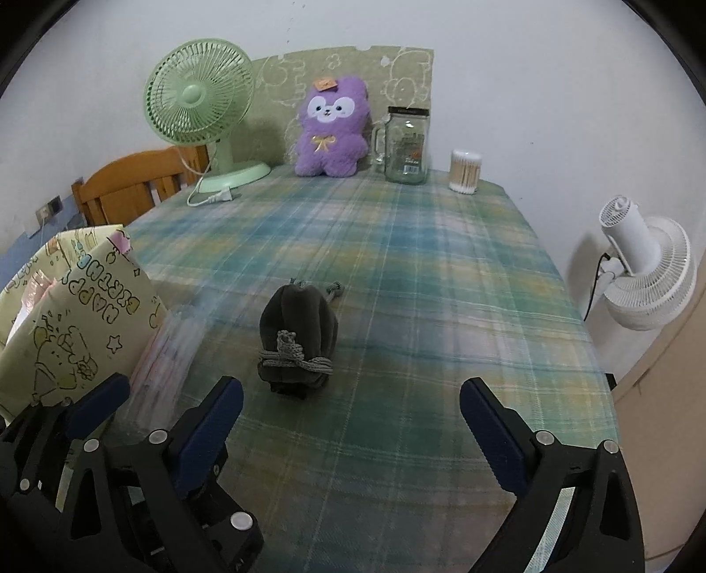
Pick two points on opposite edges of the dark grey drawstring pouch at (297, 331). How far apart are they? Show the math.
True size ≈ 6.1 cm
Edge pixels: (289, 395), (304, 285)
Size in pixels = sqrt((304 - 289)^2 + (395 - 285)^2) = 111 px
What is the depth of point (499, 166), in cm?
46.8
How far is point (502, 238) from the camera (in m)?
0.301
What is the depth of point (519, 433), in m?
0.066
